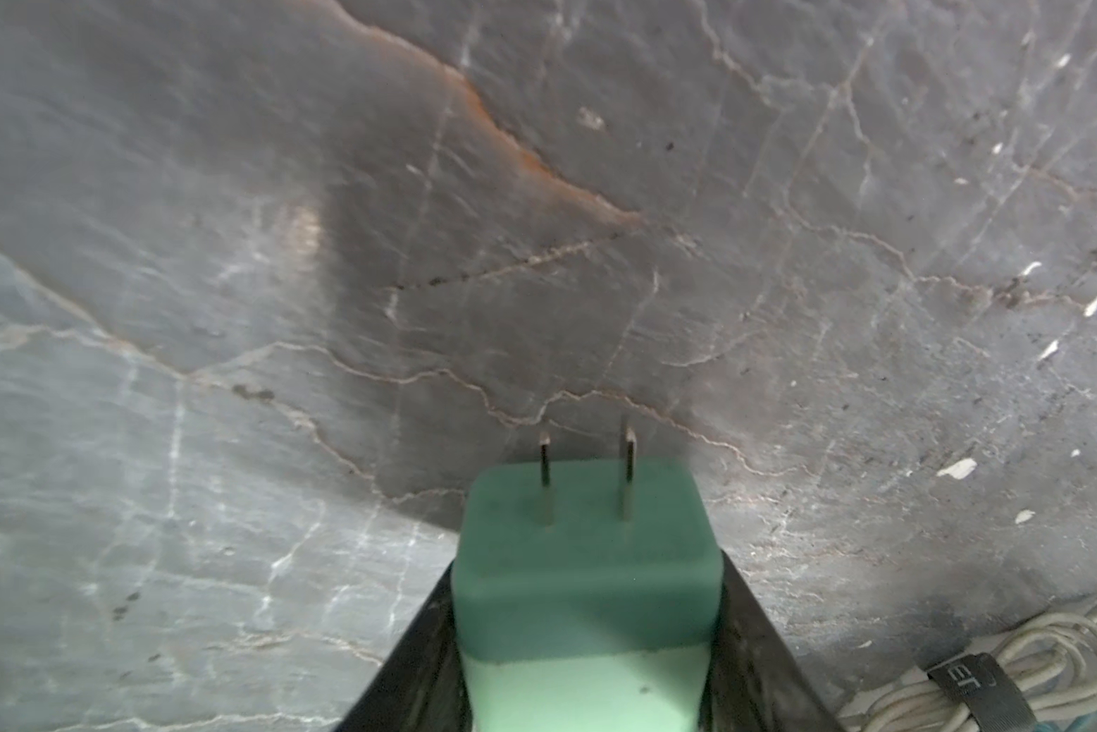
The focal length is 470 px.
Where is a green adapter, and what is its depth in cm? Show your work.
Location: (587, 563)
Endpoints: (452, 594), (720, 594)
Apparent size = 720 - 452 = 268 px
True size ≈ 4.0 cm
Depth = focal length × true size / apparent size = 470 × 4.0 / 268 = 7.0 cm
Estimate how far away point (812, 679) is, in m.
0.189
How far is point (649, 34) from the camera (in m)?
0.064
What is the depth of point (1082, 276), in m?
0.107
